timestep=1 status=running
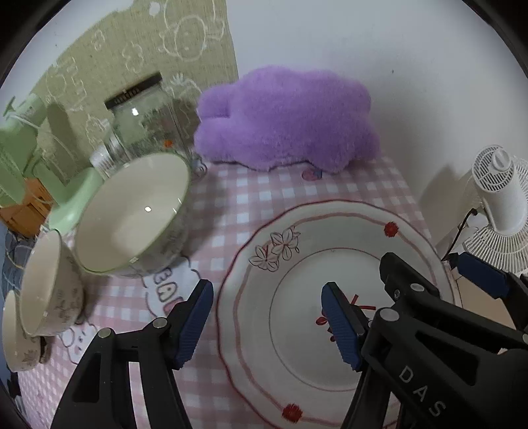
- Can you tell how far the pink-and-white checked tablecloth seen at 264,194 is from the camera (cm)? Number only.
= 21.1
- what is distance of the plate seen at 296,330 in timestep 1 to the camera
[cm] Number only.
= 13.7
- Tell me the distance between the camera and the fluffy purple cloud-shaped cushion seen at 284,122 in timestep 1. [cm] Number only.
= 18.4
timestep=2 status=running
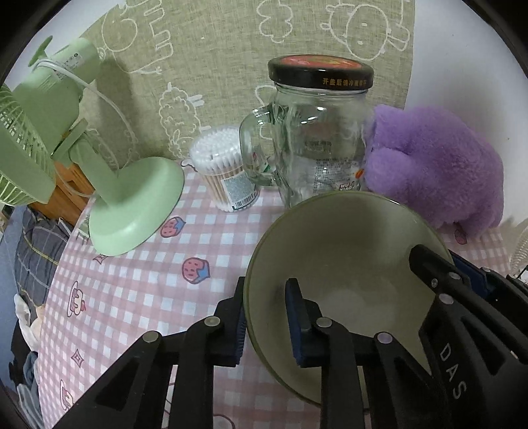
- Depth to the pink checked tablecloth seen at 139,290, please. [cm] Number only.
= 17.3
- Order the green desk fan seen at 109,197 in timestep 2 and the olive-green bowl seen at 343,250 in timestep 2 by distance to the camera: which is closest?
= olive-green bowl
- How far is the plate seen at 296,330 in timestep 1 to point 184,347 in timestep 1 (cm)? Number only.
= 9.4
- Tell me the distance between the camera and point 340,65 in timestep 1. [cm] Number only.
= 19.4
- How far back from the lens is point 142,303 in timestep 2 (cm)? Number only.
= 16.5
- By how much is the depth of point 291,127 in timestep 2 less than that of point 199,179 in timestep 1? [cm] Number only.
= 11.3
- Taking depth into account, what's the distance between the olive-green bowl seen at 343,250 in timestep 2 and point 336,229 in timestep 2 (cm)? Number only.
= 1.9
